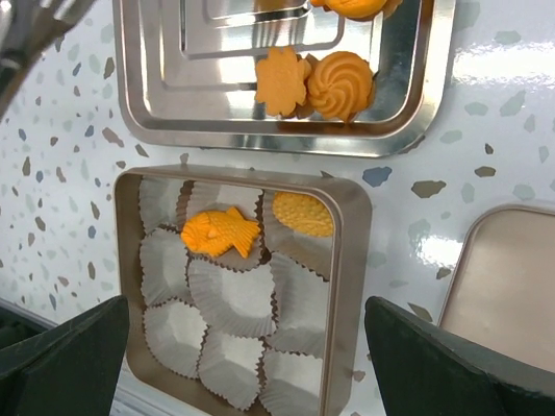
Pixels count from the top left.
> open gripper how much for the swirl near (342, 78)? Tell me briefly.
Close to 39 millimetres.
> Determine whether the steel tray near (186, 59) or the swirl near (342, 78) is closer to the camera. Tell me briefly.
The swirl is nearer.
